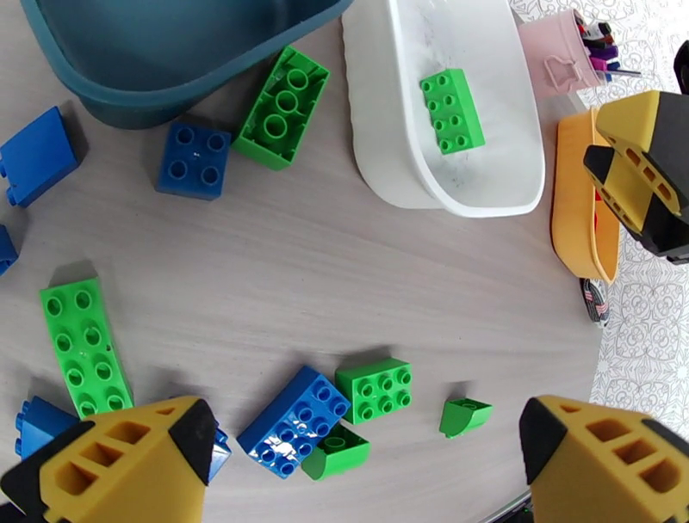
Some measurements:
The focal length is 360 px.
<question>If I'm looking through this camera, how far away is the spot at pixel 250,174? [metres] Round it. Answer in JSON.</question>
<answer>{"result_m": 0.19}</answer>
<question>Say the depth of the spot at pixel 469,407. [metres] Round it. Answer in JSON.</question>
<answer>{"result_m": 0.28}</answer>
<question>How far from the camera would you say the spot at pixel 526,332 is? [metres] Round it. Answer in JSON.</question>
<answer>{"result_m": 0.38}</answer>
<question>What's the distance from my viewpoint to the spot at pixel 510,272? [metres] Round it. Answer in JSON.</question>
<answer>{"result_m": 0.35}</answer>
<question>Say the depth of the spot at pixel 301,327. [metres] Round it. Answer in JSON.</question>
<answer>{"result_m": 0.21}</answer>
